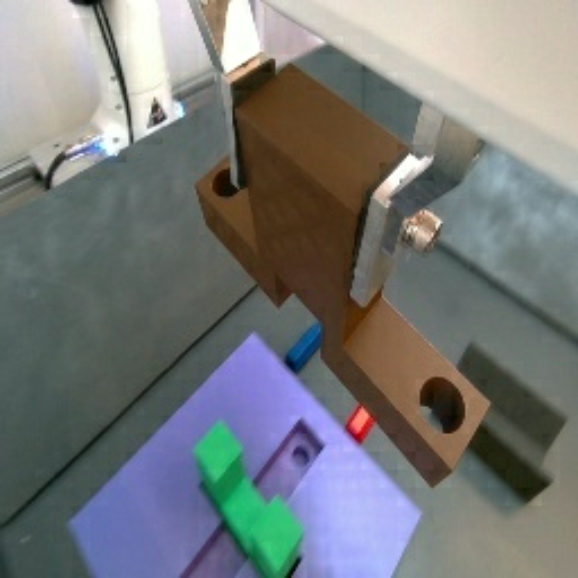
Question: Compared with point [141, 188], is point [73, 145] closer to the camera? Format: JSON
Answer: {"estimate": false}

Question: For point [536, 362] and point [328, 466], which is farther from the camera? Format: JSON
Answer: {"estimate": "point [536, 362]"}

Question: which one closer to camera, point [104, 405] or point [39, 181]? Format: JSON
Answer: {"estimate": "point [104, 405]"}

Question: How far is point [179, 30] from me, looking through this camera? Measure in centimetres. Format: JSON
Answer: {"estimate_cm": 87.6}

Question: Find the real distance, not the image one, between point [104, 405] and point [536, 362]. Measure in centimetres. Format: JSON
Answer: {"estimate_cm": 57.2}

